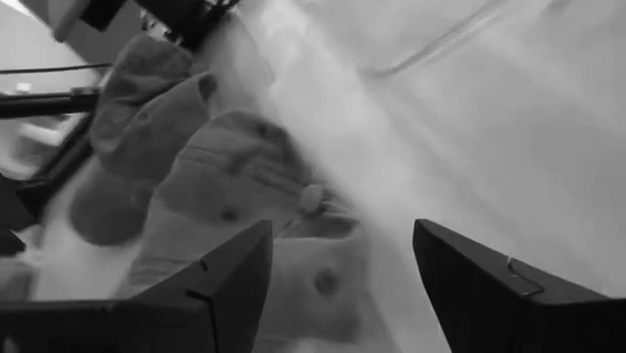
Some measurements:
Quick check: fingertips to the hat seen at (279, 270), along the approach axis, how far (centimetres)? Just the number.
2.9
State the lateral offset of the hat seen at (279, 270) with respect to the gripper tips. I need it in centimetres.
left: 2.9
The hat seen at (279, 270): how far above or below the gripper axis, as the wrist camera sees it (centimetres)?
down: 3.8
